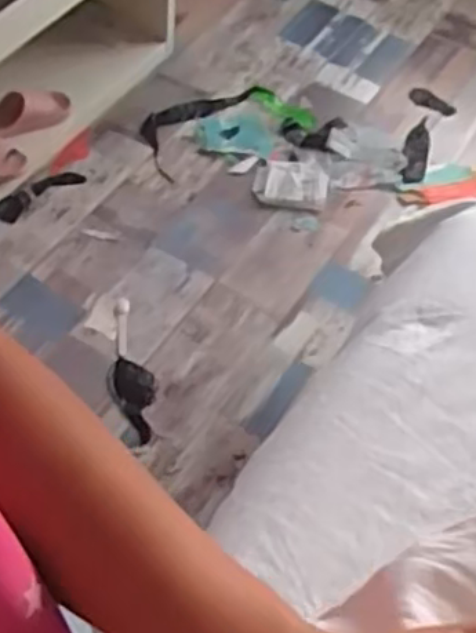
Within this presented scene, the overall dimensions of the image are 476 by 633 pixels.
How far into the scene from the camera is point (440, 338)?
1074 millimetres

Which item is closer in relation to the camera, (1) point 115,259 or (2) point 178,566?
(2) point 178,566

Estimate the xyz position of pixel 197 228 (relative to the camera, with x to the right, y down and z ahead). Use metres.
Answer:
(-0.092, -0.203, 1.908)

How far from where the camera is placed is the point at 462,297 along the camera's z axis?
3.656ft

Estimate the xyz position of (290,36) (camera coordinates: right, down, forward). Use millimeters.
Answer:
(141, -762, 2267)

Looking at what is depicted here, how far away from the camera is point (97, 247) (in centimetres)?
185.3

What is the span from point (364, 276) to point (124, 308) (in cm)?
53.3

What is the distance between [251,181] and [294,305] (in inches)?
14.34

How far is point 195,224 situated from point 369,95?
618 mm

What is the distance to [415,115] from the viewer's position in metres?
2.115

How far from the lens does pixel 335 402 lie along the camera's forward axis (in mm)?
1033

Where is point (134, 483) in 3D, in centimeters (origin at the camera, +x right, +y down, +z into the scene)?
(-4.7, 7.5, 37.9)

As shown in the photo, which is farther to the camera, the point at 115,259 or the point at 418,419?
the point at 115,259

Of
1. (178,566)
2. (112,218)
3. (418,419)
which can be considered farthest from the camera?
(112,218)

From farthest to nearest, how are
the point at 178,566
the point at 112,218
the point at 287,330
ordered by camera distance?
1. the point at 112,218
2. the point at 287,330
3. the point at 178,566

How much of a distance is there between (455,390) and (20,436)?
2.463 ft

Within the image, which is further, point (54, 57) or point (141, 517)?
point (54, 57)

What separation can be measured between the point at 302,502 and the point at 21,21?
107.7cm

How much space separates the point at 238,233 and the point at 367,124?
0.477 m

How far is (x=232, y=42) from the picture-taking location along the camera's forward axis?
2.224 meters

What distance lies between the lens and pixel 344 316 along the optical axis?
173.2 centimetres

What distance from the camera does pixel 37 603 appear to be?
1.155 ft

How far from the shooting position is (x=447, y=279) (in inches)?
44.75
